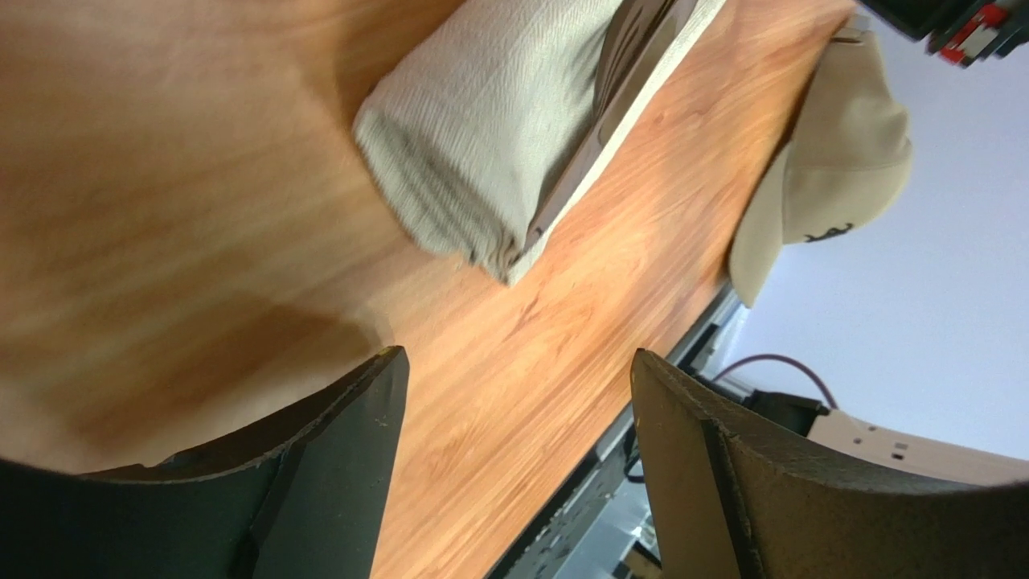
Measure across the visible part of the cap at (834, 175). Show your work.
Physical span ≈ 11.4 cm
Edges: (780, 149), (891, 203)
Span in pixels = √((891 − 780)² + (203 − 149)²) = 123 px
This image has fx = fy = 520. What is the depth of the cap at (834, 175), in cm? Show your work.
Distance = focal length × physical span ÷ span in pixels = 520 × 11.4 ÷ 123 = 48.2 cm
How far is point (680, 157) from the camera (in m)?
0.285
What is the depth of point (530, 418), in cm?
27.5
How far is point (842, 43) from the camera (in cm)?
45.6
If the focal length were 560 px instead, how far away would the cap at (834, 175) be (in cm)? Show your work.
Distance = focal length × physical span ÷ span in pixels = 560 × 11.4 ÷ 123 = 51.9 cm
